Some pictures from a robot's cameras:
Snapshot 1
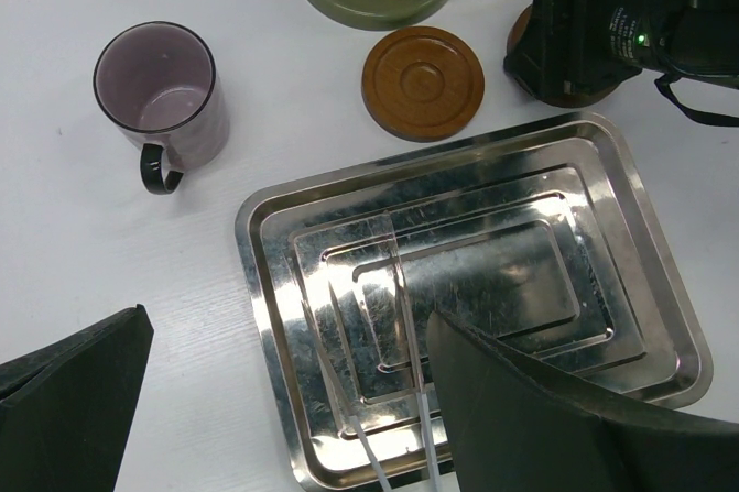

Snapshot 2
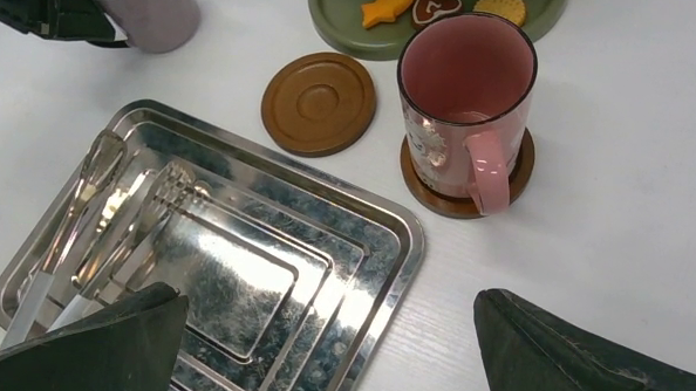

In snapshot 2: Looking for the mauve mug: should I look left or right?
right

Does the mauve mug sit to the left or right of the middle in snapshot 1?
left

